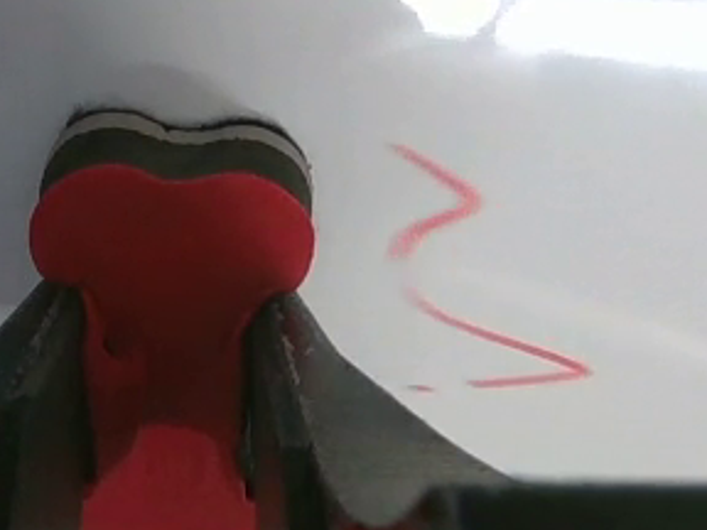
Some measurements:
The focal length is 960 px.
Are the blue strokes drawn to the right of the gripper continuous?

The strokes to the right of the gripper are red rather than blue, and they contain gaps.

the depth at the spot at (x=543, y=55), in centimeters?

12.5

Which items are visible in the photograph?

The photograph shows a two-lobed object held between gripper fingers, a smooth surface with drawn marks, and bright reflections of light.

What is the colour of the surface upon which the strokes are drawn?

The surface is white, with a greyish tint in the shaded areas.

